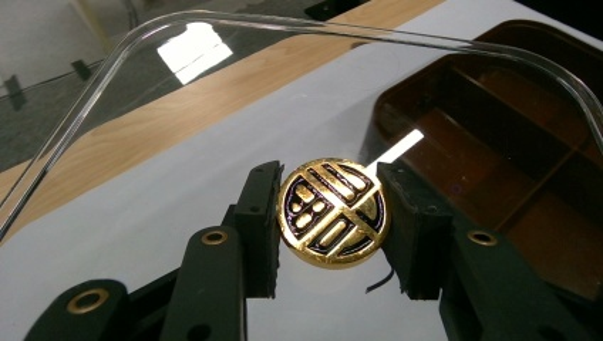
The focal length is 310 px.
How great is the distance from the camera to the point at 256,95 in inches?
13.55

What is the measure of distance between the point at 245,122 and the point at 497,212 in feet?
0.813

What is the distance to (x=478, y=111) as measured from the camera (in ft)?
0.947

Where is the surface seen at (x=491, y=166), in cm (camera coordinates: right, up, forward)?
(17.9, 0.4, 29.0)

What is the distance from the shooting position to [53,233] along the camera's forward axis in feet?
0.819

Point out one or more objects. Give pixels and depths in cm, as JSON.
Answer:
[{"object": "round gold-and-black knob", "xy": [332, 212], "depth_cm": 9.0}]

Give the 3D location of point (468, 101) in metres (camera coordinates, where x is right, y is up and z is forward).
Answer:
(0.158, 0.066, 0.291)

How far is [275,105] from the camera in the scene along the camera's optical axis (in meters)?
0.331

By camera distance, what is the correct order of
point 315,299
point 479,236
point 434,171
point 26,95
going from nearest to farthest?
point 479,236
point 315,299
point 434,171
point 26,95

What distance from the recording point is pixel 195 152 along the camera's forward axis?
29.5 centimetres

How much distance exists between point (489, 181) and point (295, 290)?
20.2 cm

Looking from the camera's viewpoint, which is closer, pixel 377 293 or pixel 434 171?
pixel 377 293

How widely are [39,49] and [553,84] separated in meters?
1.545

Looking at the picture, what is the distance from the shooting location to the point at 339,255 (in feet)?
0.278

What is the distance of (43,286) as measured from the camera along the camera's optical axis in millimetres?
228

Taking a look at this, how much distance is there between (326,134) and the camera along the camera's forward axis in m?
0.311

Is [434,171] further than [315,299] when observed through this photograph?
Yes

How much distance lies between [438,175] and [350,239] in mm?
229
